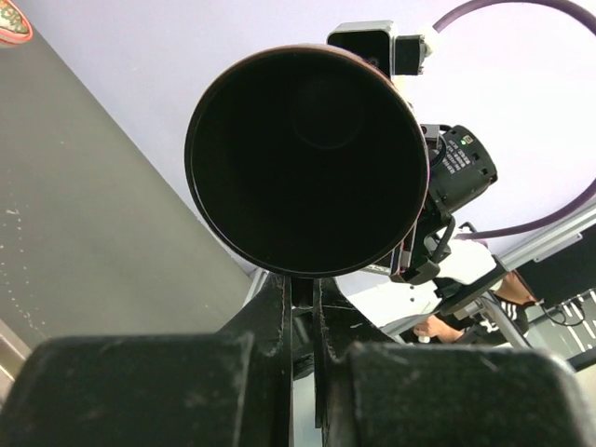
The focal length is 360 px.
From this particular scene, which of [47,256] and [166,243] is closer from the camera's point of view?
[47,256]

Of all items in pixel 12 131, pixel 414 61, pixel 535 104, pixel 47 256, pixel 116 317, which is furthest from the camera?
pixel 535 104

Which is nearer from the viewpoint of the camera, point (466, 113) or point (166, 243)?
point (166, 243)

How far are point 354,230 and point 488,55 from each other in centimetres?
68.6

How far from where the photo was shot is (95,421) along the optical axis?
3.0 centimetres

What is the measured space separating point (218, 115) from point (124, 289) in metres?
0.430

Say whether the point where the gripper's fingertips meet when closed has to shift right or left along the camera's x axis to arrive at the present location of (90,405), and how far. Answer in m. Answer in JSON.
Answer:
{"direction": "left", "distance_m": 0.019}

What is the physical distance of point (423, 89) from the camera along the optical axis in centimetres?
67.3

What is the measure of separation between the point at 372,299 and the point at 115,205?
1.347 feet

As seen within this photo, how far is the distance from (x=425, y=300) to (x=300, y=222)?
1.494 feet

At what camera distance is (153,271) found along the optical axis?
0.531 metres

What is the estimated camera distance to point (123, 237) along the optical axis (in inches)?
20.43

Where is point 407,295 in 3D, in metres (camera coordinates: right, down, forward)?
(0.154, 0.105, 0.533)

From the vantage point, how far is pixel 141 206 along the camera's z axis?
1.970ft

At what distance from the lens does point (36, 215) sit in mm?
417

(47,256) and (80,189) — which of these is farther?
(80,189)

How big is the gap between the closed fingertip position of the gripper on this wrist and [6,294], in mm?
342

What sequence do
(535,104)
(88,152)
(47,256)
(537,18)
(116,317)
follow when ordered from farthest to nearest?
(535,104) > (537,18) > (88,152) > (116,317) > (47,256)

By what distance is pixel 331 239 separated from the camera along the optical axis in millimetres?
119

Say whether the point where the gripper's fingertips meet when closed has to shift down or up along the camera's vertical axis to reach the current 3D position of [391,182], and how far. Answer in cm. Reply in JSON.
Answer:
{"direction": "up", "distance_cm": 3.2}

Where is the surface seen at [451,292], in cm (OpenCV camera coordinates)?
(21.9, 10.1, 53.4)

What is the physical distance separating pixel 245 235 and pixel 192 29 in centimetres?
69.2

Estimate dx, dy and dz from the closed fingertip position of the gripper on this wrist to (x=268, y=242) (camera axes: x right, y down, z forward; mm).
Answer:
(-12, -13, -31)

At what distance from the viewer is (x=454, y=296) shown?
1.752 ft

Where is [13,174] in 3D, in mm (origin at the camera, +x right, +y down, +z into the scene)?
(-341, -58, 424)

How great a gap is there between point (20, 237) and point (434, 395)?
0.472 m

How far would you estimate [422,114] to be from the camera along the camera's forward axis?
688 mm
